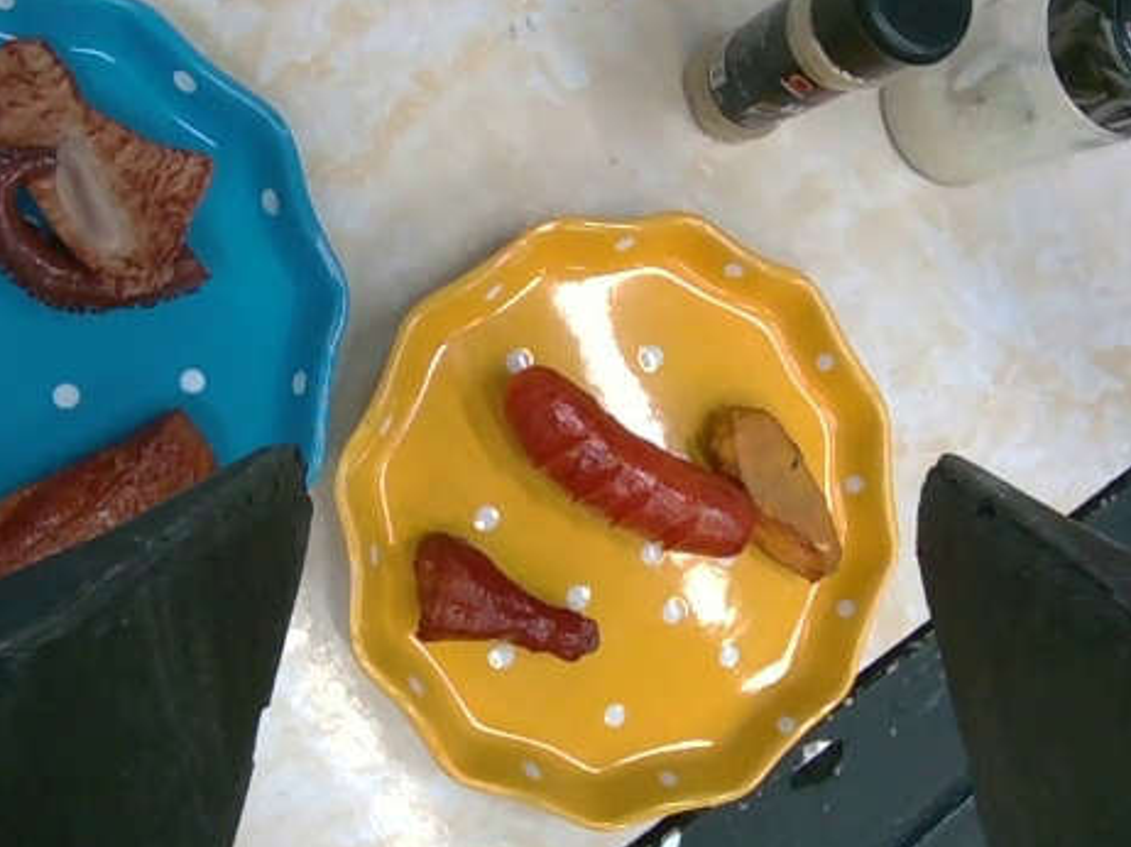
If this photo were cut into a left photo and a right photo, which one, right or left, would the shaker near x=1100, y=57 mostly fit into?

right

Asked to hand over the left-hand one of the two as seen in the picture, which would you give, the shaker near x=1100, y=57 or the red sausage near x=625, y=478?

the red sausage

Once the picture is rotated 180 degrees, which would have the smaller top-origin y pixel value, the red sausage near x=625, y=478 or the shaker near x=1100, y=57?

the red sausage

